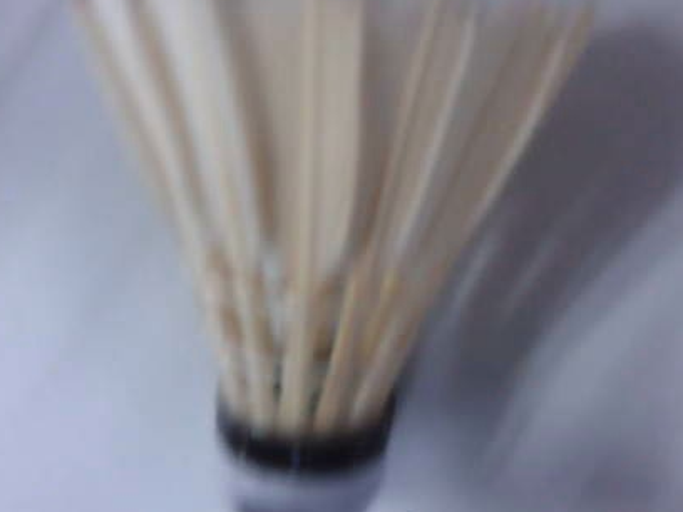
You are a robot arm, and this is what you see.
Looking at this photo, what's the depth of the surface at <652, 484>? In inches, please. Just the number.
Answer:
4.7
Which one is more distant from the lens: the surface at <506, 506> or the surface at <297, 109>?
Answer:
surface at <506, 506>
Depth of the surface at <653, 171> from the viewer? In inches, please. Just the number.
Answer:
4.6
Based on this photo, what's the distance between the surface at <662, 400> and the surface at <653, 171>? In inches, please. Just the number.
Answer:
1.4
